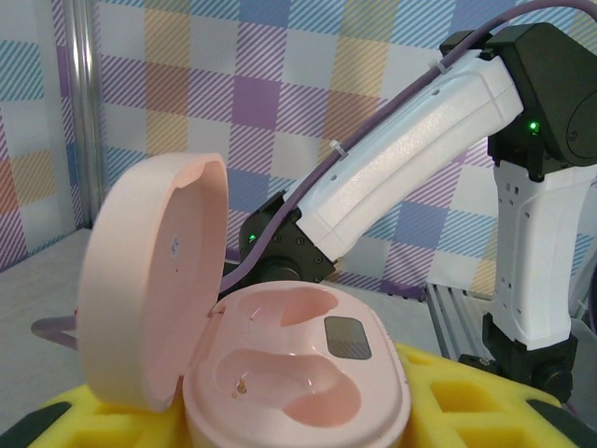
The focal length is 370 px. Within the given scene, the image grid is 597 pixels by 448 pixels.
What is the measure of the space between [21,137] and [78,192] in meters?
0.180

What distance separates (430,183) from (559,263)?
36.6 centimetres

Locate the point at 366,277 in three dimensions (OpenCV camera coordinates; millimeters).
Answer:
(154, 111, 773)

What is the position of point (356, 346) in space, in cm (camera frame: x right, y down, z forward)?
(1.2, 2.4, 7.2)

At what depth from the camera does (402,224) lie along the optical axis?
72.0 cm

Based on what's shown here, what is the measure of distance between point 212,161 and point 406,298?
0.740 m

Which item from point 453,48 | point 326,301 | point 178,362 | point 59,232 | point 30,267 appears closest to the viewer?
point 178,362

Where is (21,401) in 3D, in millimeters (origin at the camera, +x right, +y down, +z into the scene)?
(-291, 189, 389)

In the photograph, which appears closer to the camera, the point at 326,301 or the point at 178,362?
the point at 178,362

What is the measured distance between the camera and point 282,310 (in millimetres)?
87

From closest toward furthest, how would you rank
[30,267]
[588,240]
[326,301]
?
[326,301] → [30,267] → [588,240]

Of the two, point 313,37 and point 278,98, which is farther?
point 278,98

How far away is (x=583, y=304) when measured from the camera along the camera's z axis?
2.202ft

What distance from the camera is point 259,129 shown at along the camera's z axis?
27.57 inches

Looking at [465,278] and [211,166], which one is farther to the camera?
[465,278]

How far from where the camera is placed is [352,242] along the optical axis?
281 mm

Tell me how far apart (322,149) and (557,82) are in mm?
475

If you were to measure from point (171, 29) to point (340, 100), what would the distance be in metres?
0.332

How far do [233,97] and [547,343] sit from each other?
0.607 m

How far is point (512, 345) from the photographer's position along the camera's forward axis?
0.390 metres

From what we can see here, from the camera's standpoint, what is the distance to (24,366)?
1.406 ft

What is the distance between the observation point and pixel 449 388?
6.8 centimetres

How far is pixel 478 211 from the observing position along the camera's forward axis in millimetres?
687
